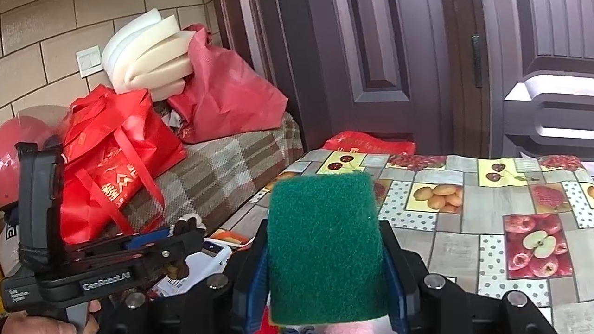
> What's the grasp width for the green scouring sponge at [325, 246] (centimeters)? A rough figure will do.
4 centimeters
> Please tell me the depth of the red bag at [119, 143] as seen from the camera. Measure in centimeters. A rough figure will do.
48 centimeters
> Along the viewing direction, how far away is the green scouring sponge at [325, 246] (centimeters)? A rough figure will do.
10 centimeters
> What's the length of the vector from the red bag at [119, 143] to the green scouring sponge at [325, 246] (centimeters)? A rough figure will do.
57 centimeters
